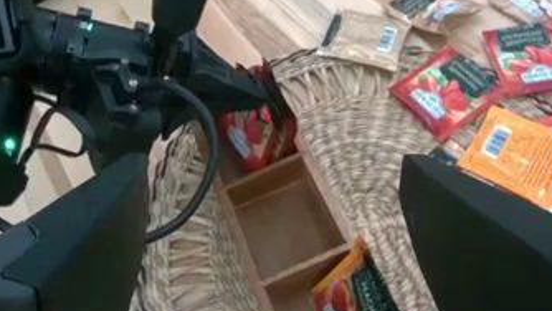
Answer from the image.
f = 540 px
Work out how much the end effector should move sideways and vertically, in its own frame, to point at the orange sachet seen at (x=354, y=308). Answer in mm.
71 mm right / 196 mm down.

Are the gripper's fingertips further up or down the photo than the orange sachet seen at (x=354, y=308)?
Up.

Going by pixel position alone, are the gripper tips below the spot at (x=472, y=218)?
No.

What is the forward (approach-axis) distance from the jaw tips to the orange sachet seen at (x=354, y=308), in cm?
~16.6 cm.

